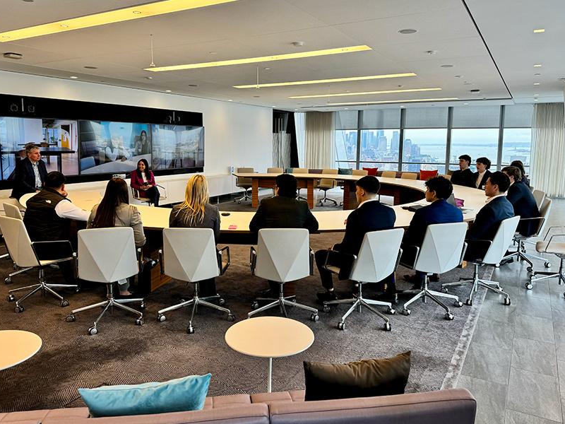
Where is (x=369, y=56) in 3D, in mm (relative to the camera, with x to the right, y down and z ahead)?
(1103, -1979, 5782)

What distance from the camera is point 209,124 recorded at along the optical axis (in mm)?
12061

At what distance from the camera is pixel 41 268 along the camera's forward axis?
14.7 ft

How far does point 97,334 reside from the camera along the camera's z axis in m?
3.78

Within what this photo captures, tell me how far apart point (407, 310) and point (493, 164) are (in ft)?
37.5

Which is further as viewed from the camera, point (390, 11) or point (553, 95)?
point (553, 95)

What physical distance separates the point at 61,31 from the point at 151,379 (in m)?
3.59

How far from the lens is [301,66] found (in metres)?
6.47

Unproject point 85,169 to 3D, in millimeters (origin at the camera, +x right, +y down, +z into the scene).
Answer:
(-3837, -833, 8739)

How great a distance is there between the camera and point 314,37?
15.4 feet

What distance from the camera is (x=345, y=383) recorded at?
163 cm

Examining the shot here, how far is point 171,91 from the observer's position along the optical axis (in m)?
10.2

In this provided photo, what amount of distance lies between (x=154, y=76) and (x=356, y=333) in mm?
5902

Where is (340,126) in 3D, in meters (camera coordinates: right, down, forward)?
(2.11, -3.11, 16.40)

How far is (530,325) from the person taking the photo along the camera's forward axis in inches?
160

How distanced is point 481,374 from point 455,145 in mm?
12603

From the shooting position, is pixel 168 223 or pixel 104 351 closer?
pixel 104 351

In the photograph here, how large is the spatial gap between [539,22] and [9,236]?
210 inches

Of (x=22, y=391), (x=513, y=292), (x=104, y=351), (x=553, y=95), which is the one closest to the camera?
(x=22, y=391)

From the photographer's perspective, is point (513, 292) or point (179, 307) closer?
point (179, 307)

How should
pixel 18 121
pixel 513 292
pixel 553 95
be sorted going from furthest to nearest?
pixel 553 95 > pixel 18 121 > pixel 513 292

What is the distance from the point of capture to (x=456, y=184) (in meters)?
9.01

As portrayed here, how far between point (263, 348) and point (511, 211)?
3690mm
